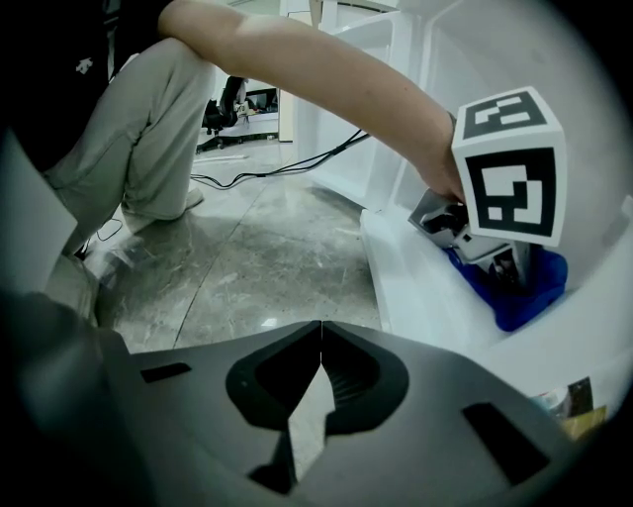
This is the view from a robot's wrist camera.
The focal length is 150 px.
Q1. What depth does the camera see the cabinet floor near (420, 282) at?
A. 302 mm B. 150 mm
A1. B. 150 mm

Q2. Could you estimate how far the spot at (380, 303) is from the camera?
A. 334 mm B. 72 mm C. 717 mm D. 155 mm
A2. D. 155 mm

Q3. Find the real distance, not the image one, between the cabinet floor near (420, 282) and the spot at (324, 230).
A. 57 mm B. 87 mm C. 132 mm D. 203 mm
A3. D. 203 mm

Q4. Judging from the image, how far is the spot at (401, 239) from the spot at (430, 229)?
A. 102 mm B. 212 mm C. 23 mm D. 49 mm
A4. D. 49 mm

Q5. Depth ordering question: the spot at (401, 239) in front of the spot at (181, 199) relative to the camera?
A. Yes B. No
A5. A. Yes

Q6. What depth would a depth sensor at the camera report for the spot at (269, 226)?
A. 34 mm B. 149 mm C. 71 mm D. 311 mm
A6. D. 311 mm

Q7. how far away is the spot at (181, 199) from the spot at (269, 226)
A. 143 mm B. 314 mm C. 65 mm
A7. B. 314 mm

Q8. What is the distance between the camera and the spot at (324, 230)?
A. 106 mm B. 305 mm C. 517 mm D. 180 mm
A8. B. 305 mm

